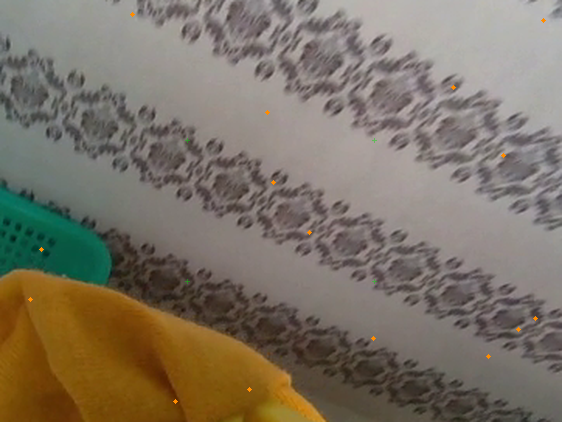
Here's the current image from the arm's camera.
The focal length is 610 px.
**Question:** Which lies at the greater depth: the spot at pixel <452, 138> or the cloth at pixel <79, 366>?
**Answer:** The spot at pixel <452, 138>.

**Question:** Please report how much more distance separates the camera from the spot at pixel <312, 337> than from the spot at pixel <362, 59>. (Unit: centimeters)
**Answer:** 19.2 centimeters.

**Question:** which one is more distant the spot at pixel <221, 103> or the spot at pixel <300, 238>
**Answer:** The spot at pixel <300, 238>.

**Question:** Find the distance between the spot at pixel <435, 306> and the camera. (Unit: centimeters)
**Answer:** 59.9 centimeters.

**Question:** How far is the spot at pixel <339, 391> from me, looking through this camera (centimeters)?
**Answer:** 68.8 centimeters.

